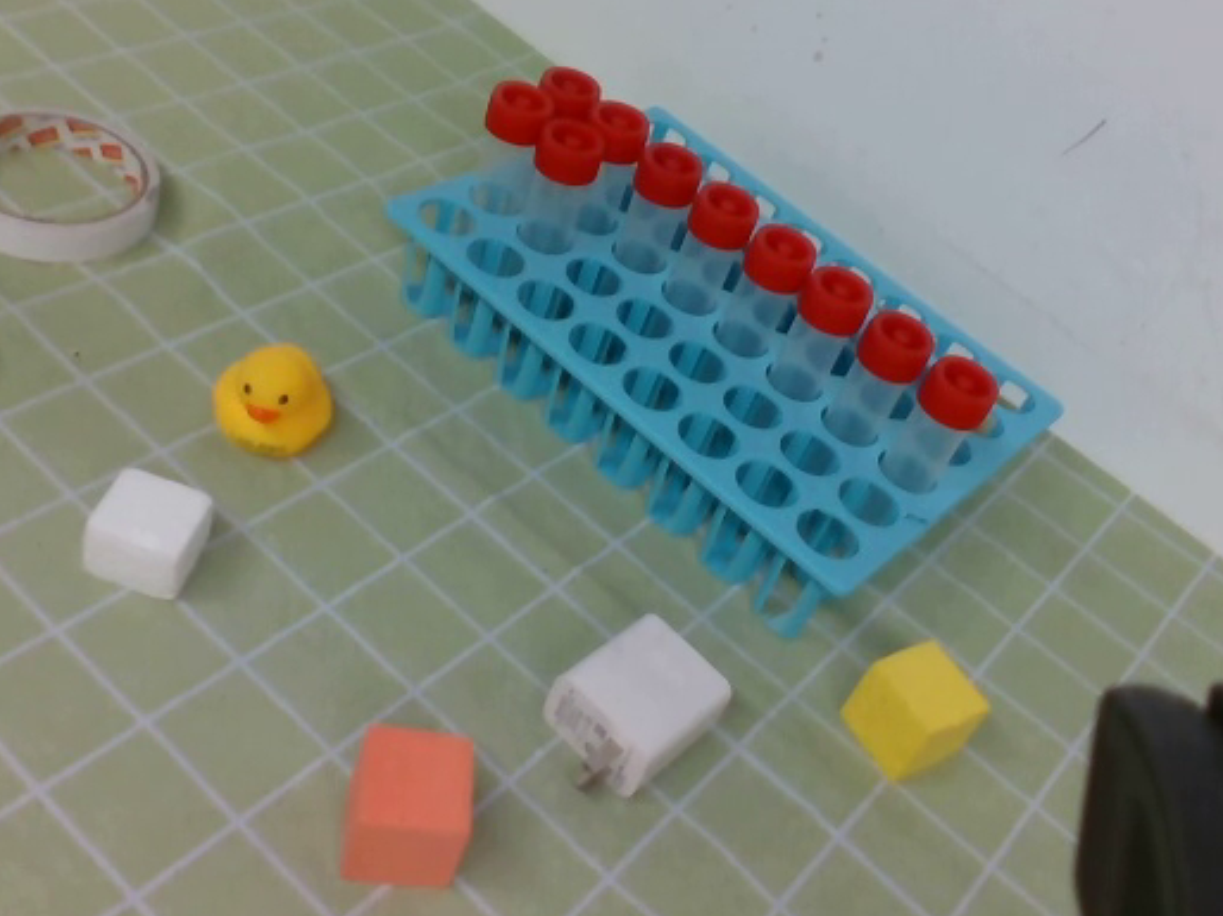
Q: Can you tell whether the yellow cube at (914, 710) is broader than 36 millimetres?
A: Yes.
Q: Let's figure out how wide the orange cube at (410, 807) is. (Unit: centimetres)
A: 3.9
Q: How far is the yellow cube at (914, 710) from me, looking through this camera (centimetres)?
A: 54.2
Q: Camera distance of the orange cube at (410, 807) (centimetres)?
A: 45.2
